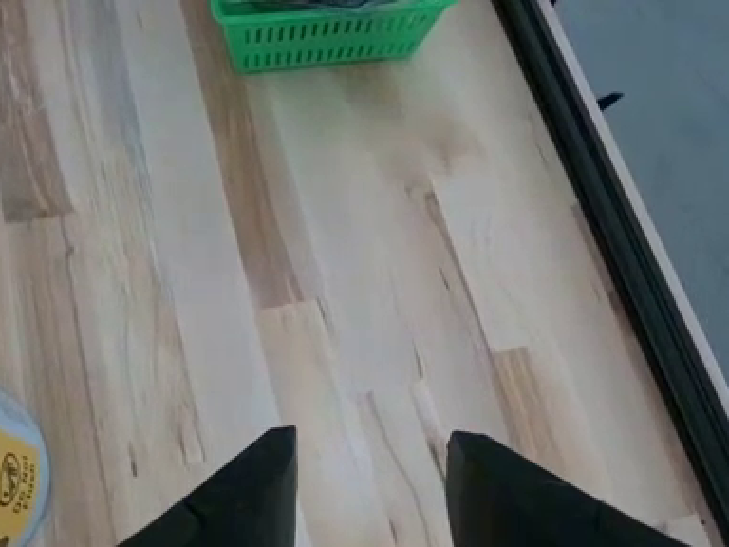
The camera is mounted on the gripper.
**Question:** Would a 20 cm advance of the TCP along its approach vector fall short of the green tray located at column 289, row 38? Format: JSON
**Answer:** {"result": true}

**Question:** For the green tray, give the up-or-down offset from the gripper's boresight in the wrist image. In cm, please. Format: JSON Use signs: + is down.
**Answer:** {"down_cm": -10.0}

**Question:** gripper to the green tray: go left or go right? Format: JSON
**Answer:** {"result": "left"}

